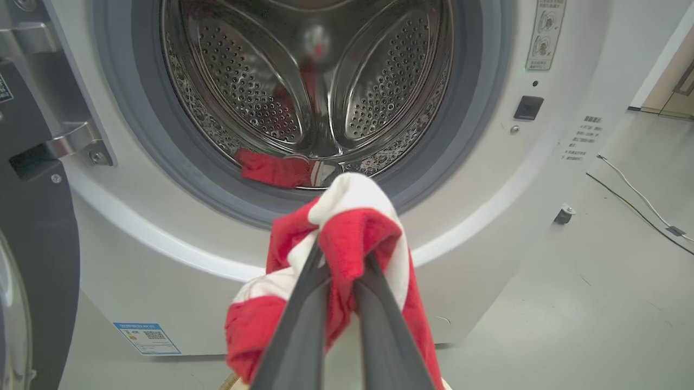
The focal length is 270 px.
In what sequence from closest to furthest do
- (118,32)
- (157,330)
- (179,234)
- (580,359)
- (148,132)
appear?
(118,32), (148,132), (179,234), (157,330), (580,359)

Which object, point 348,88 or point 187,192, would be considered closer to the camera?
point 187,192

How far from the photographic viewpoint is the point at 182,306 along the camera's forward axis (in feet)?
1.087

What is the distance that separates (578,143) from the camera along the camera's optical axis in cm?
23.6

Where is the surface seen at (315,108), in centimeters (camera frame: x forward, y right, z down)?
(54.8, -6.5, -17.2)

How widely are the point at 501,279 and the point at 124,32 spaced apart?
46.5cm

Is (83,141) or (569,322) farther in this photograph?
(569,322)

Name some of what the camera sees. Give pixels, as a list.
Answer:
- cable [636,209]
- bunched clothes [352,228]
- washing machine door [33,244]

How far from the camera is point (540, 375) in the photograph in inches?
18.38

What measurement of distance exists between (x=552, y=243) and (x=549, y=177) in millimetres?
682

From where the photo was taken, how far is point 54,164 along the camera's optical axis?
182mm

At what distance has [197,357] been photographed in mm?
431

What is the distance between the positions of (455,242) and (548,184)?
0.361 feet

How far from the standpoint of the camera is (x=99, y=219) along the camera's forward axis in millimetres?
243

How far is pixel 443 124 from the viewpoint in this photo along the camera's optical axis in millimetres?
254

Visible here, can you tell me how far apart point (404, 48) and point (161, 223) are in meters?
0.443

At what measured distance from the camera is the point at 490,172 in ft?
0.881

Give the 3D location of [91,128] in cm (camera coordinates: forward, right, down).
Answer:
(20.8, -20.8, -5.2)
